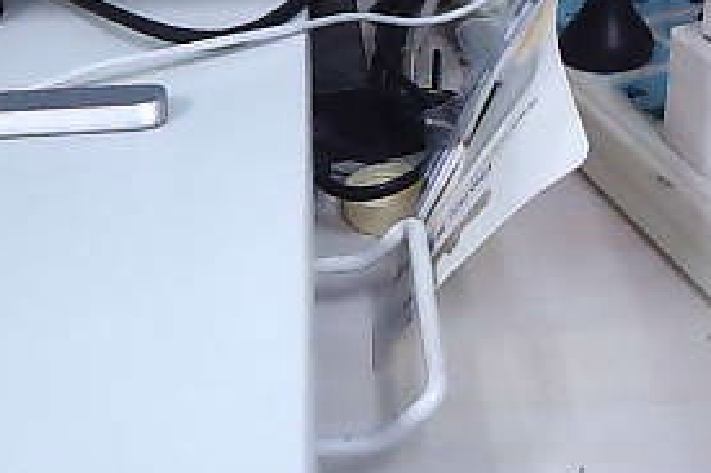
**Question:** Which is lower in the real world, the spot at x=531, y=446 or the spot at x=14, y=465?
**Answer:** the spot at x=531, y=446

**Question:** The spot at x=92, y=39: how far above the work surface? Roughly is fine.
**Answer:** 57 mm

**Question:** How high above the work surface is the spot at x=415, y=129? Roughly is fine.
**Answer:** 29 mm

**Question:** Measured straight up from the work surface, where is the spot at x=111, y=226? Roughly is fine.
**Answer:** 56 mm

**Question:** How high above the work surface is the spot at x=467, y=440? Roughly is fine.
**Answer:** 0 mm

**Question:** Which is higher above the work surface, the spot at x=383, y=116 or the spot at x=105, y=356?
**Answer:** the spot at x=105, y=356

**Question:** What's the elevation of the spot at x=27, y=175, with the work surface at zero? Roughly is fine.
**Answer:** 56 mm

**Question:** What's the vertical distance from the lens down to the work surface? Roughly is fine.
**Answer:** 227 mm

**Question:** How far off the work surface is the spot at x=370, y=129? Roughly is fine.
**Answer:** 30 mm

